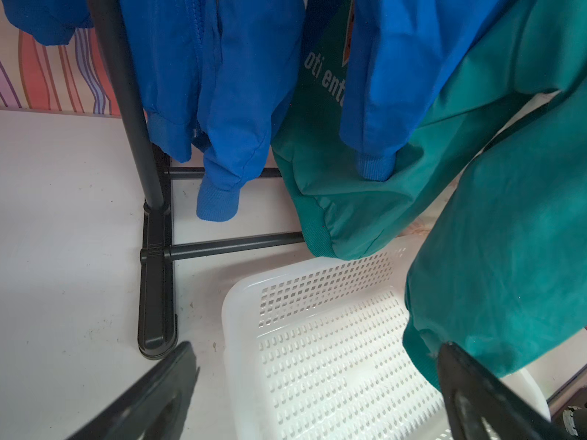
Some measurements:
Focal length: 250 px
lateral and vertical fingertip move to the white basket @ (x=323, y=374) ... right: 1.4 cm, then down: 24.4 cm
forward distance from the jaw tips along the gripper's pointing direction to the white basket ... 14.6 cm
